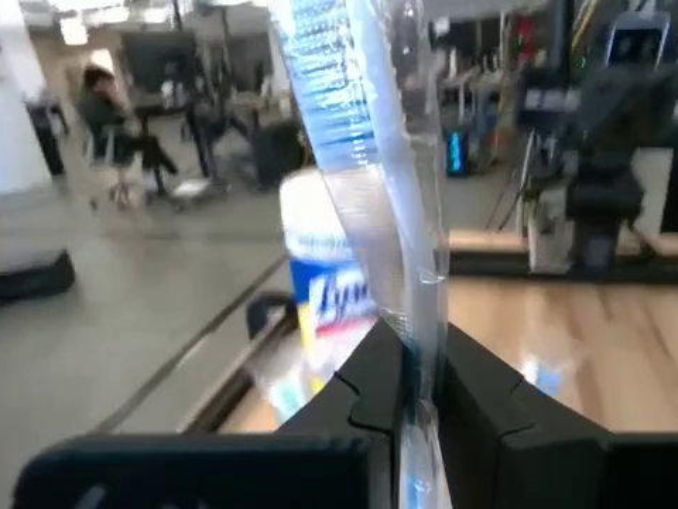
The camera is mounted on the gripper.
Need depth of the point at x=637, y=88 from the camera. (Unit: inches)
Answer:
16.4 inches.
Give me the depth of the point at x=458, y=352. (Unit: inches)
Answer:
3.3 inches.
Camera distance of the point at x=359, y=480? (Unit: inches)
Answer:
1.4 inches.
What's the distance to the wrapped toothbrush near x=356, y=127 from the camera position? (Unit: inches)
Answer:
3.8 inches.
